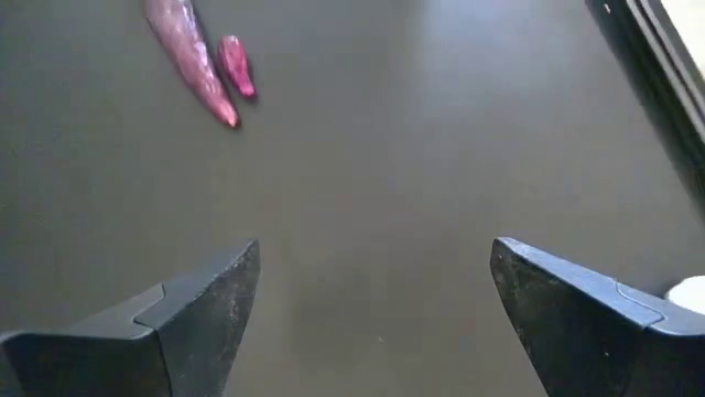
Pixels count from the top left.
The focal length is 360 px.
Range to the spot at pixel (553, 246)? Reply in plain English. As far as I can tell, the spot at pixel (553, 246) is 30.0 cm from the camera.
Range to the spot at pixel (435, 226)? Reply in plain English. As far as I can tell, the spot at pixel (435, 226) is 29.8 cm from the camera.
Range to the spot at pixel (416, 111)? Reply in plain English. As far as I can tell, the spot at pixel (416, 111) is 31.9 cm from the camera.
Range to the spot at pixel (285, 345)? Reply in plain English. As far as I can tell, the spot at pixel (285, 345) is 27.5 cm from the camera.
